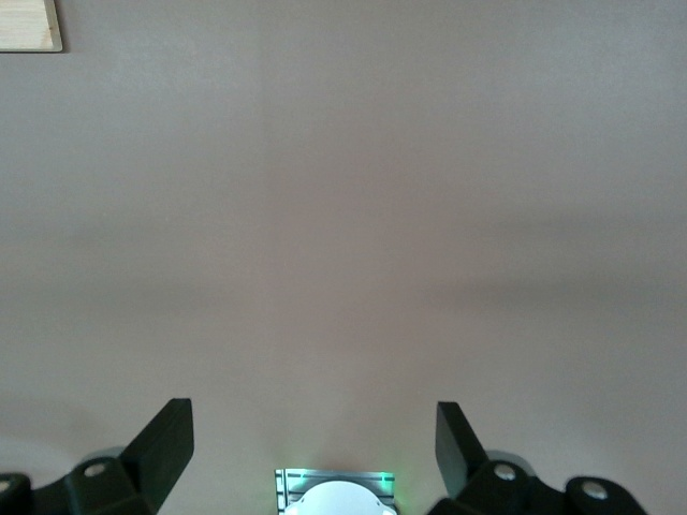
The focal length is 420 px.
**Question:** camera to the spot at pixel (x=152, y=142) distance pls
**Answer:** 51.8 cm.

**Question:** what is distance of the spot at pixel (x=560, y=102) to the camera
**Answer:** 48.0 cm.

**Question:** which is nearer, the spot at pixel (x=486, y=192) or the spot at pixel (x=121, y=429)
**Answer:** The spot at pixel (x=486, y=192).

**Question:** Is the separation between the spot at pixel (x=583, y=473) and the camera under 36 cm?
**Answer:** No.

